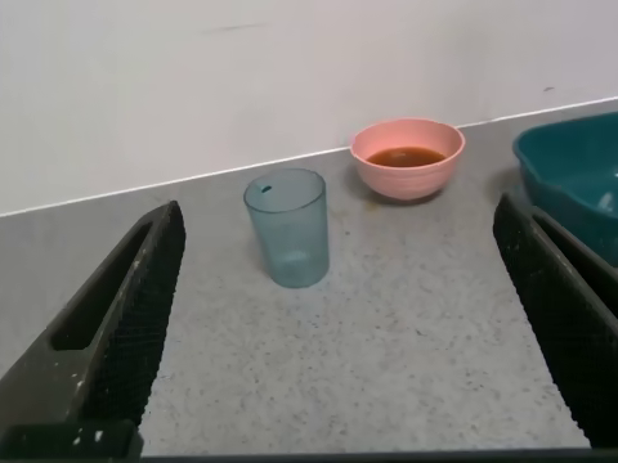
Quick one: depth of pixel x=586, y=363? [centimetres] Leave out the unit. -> 8.3
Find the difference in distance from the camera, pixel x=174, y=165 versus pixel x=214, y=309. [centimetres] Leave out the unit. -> 24.0
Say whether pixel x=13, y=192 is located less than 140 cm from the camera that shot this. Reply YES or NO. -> YES.
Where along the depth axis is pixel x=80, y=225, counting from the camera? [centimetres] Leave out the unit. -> 63.2
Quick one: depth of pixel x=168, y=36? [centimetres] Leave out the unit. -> 58.6
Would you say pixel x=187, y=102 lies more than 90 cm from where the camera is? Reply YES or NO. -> NO.
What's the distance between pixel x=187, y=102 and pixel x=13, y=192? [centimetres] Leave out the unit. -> 33.4
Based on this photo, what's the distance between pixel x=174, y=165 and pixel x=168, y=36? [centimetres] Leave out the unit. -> 20.0
